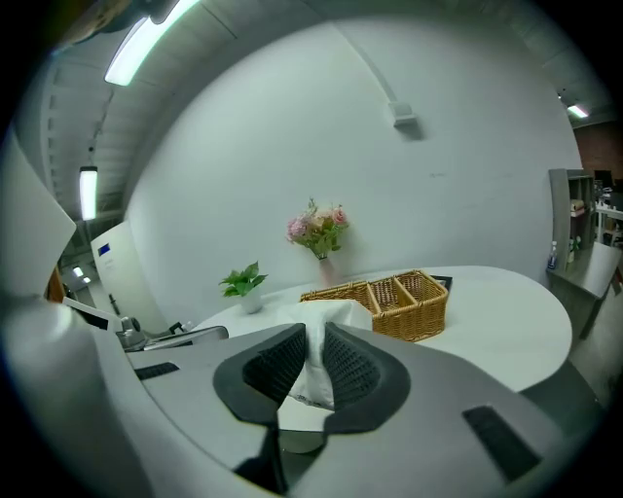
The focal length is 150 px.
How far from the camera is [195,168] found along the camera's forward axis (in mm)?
729

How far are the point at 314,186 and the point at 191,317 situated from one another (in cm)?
154.3

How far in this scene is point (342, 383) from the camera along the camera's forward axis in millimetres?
76

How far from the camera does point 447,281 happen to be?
0.345m

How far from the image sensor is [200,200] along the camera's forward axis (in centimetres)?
76.1

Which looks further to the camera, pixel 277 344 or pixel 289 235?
pixel 289 235

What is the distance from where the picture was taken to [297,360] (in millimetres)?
92

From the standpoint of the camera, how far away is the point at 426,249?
0.524 m

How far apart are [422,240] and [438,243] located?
2.99 inches

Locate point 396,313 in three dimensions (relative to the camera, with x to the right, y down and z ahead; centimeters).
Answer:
(14.5, 11.3, 22.6)

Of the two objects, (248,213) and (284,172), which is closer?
(284,172)

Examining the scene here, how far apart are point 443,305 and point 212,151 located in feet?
3.862

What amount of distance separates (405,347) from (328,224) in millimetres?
438

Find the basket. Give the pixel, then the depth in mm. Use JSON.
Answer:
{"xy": [389, 302], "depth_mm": 348}

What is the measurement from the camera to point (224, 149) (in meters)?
0.652

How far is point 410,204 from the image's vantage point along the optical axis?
0.509 meters

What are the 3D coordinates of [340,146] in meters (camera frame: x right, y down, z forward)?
(0.109, -0.424, 0.526)

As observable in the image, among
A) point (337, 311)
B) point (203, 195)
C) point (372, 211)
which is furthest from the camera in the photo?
point (203, 195)
